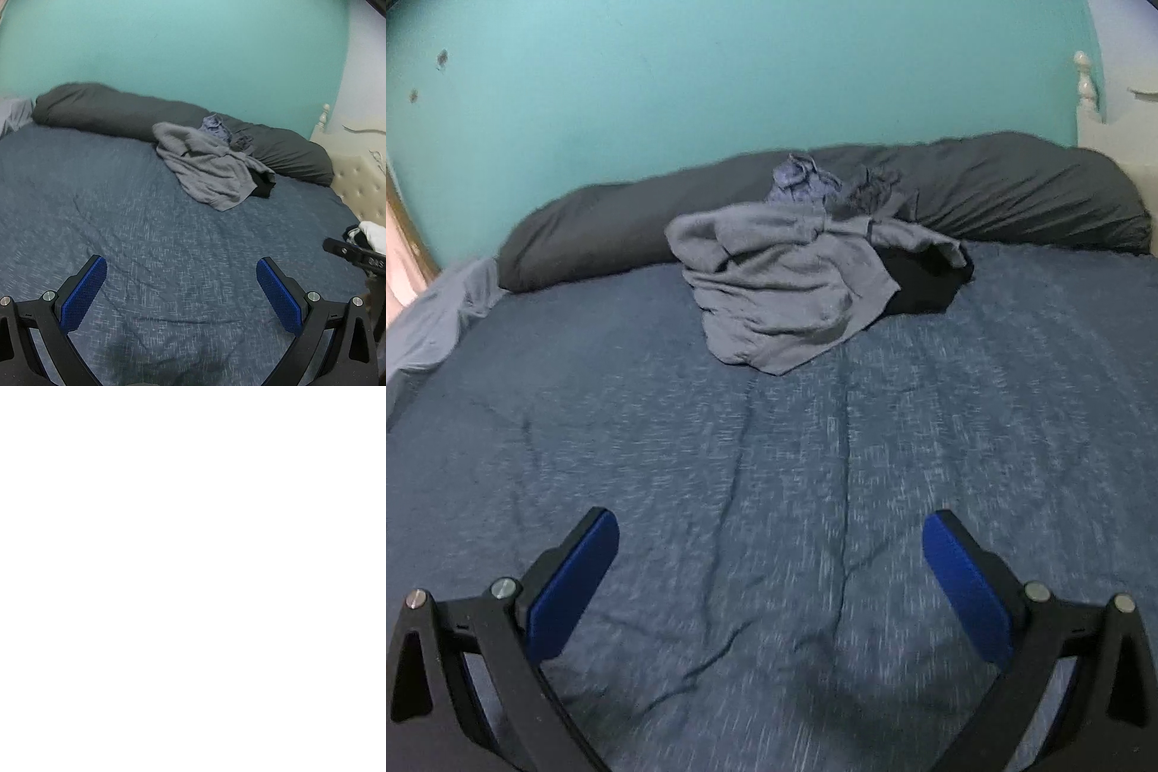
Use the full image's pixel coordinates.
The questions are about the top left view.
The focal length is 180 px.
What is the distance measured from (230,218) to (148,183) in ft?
0.893

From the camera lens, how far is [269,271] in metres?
0.091

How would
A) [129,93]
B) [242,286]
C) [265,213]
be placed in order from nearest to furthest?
[242,286], [265,213], [129,93]

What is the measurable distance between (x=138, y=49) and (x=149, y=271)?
108.2 centimetres

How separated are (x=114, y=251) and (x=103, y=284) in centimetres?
7.9

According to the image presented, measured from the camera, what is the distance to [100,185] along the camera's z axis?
18.78 inches

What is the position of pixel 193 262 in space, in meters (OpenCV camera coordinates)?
(0.002, 0.147, 0.371)

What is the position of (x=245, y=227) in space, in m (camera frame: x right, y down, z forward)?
(0.158, 0.103, 0.527)

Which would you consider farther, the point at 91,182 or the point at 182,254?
the point at 91,182

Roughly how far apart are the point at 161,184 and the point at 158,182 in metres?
0.013

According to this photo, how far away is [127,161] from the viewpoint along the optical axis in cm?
62.8

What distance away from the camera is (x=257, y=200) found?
0.687m

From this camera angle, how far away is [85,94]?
0.703 metres

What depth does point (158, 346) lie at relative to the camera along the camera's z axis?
0.208 metres

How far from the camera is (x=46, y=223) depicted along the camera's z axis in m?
0.308

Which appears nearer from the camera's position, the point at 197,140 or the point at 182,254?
the point at 182,254

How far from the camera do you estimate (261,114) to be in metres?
1.098

